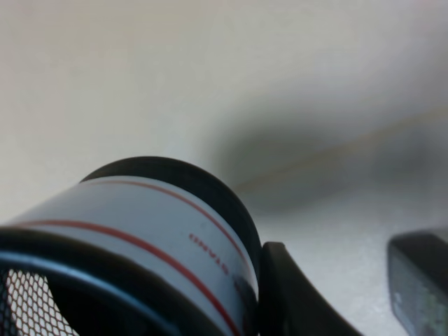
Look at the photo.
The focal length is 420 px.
Tell me the distance from the viewpoint to point (337, 91). Use cm. Roughly is fine.
=> Roughly 29 centimetres.
What is the depth value of point (260, 208), in cm? Roughly is fine.
=> Roughly 31 centimetres.
Work out how far point (315, 184) is from the camera's viewpoint. Use cm. Roughly is fine.
=> Roughly 31 centimetres.
Tell me the distance from the camera to point (282, 171). Use cm. Roughly is fine.
=> Roughly 30 centimetres.
How much distance separates the camera from point (62, 18), in cm? Roughly is fine.
=> Roughly 28 centimetres.
Compute the depth of point (378, 43) in camera coordinates. Use cm. Roughly is fine.
=> Roughly 29 centimetres.
how far away is point (382, 18) from the camera in this shot
Use cm. Roughly is fine.
=> Roughly 28 centimetres.
Give the 3D distance separating point (315, 184) and point (378, 43). Use cm. Roughly is fine.
=> Roughly 10 centimetres.
